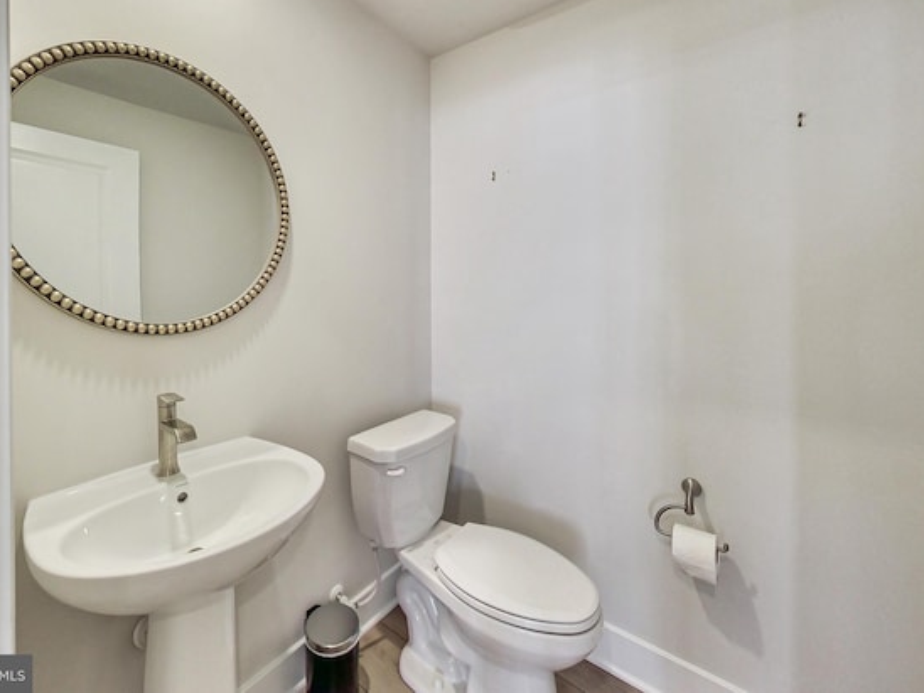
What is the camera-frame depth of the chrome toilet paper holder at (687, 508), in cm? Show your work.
Opposite edges: (684, 478), (719, 554)
Actual size across the line of sight ≈ 25.1 cm
Apparent size = √((719 − 684)² + (554 − 478)²) = 84 px
Focal length ≈ 410 px
Depth = focal length × actual size / apparent size = 410 × 25.1 / 84 = 122.5 cm
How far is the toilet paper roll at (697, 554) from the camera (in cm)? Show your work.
Opposite edges: (674, 524), (714, 585)
Actual size across the line of sight ≈ 20.4 cm
Apparent size = √((714 − 674)² + (585 − 524)²) = 73 px
Depth = focal length × actual size / apparent size = 410 × 20.4 / 73 = 114.6 cm
